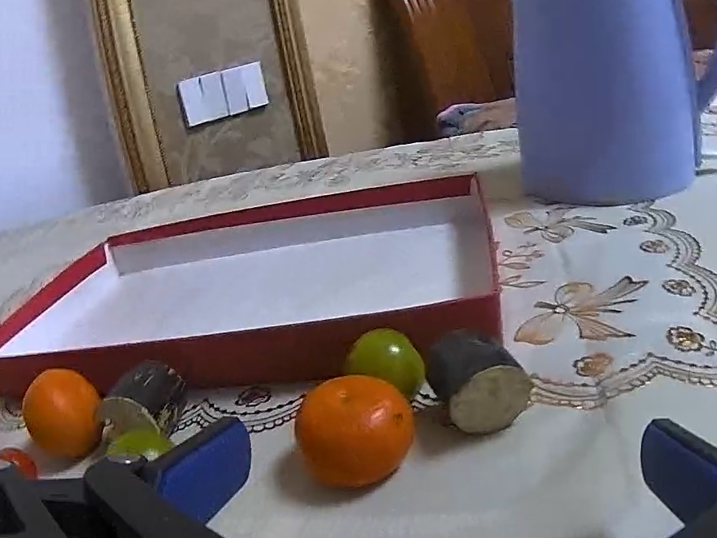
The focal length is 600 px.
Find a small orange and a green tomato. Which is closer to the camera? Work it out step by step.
Small orange: at (352, 428), depth ~ 20.1 cm
Green tomato: at (388, 356), depth ~ 24.2 cm
Compare the depths: 20.1 < 24.2
Closer to the camera: small orange
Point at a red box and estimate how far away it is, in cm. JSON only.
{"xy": [255, 295], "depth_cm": 38.0}
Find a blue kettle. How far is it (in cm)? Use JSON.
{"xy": [611, 101], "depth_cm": 41.7}
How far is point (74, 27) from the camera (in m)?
0.913
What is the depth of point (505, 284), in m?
0.343
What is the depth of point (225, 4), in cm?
102.7
